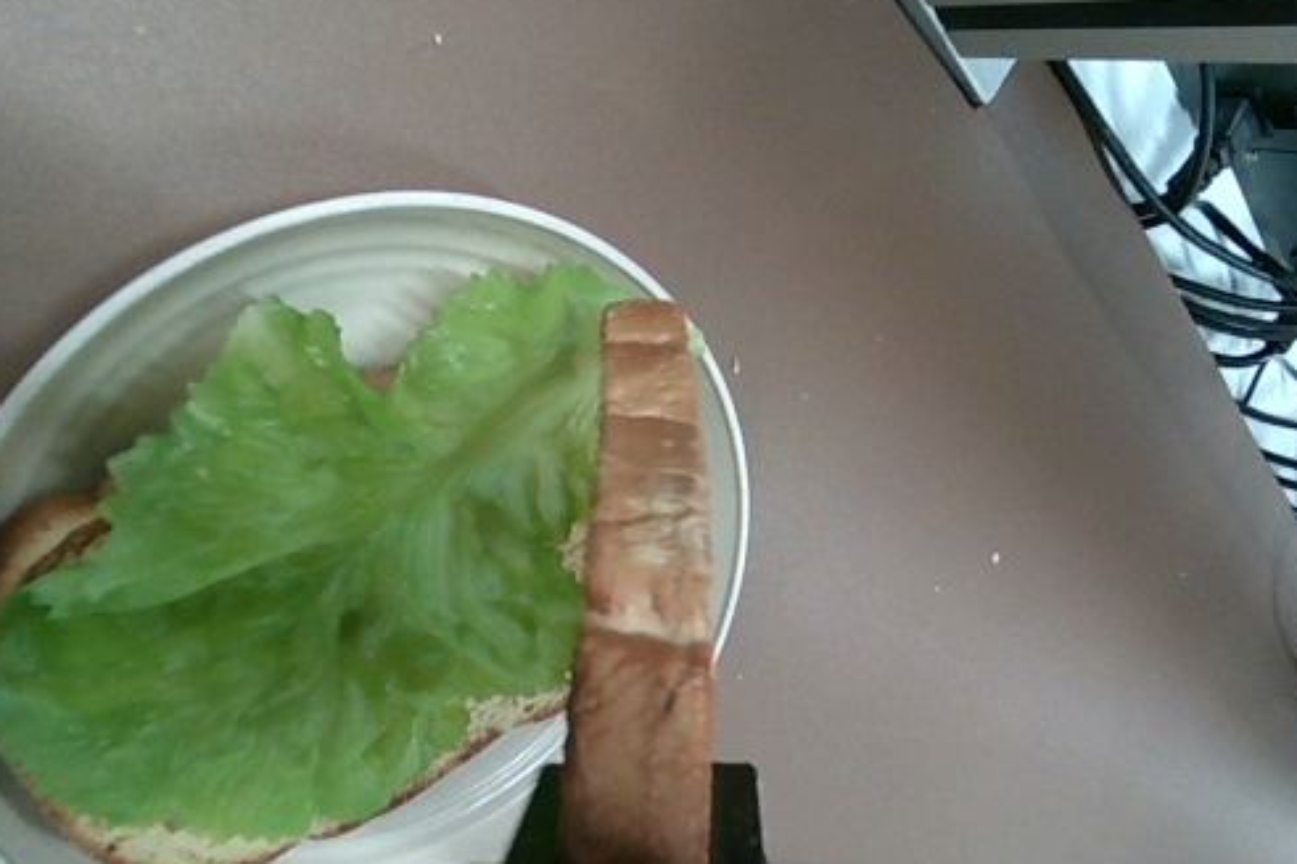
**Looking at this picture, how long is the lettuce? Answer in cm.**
15.5 centimetres

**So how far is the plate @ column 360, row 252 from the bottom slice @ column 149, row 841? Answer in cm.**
14.0 centimetres

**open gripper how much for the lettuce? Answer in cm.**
9.1 centimetres

